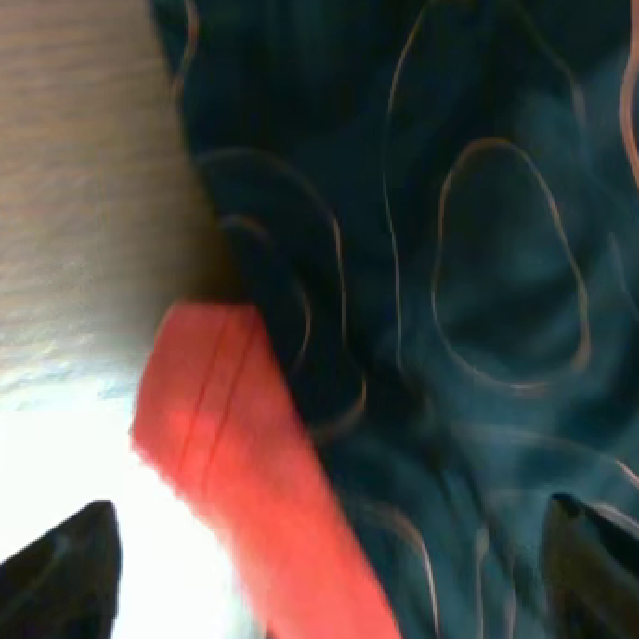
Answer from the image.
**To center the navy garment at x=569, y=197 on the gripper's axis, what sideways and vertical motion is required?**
right by 0.057 meters / up by 0.040 meters

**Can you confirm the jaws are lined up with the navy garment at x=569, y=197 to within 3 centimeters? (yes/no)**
no

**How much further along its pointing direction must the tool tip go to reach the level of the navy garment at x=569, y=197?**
0.070 meters

